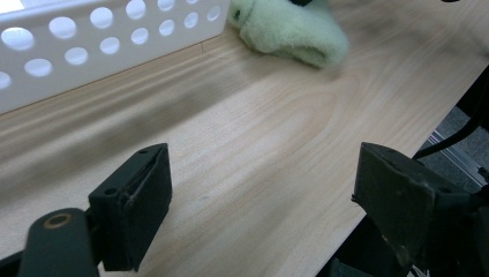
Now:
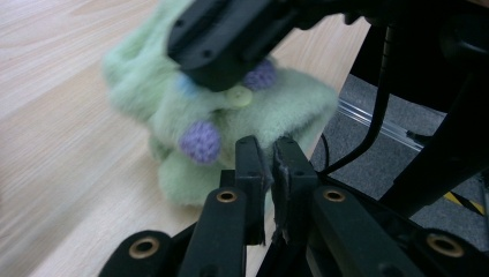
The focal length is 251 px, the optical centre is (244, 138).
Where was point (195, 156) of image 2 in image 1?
moved
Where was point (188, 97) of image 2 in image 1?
moved
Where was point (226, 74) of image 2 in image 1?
moved
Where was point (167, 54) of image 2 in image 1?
moved
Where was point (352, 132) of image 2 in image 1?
hidden
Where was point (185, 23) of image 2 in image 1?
moved
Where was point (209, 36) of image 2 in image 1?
moved
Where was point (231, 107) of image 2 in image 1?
moved
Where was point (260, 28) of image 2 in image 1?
moved
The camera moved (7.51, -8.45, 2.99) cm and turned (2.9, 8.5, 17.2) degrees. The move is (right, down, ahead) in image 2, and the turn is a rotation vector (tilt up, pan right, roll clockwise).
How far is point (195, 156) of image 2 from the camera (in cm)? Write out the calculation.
In image 1: it moved, so can't triangulate
Depth ≈ 9.7 cm
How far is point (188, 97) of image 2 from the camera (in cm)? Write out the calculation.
In image 1: it moved, so can't triangulate
Depth ≈ 9.9 cm
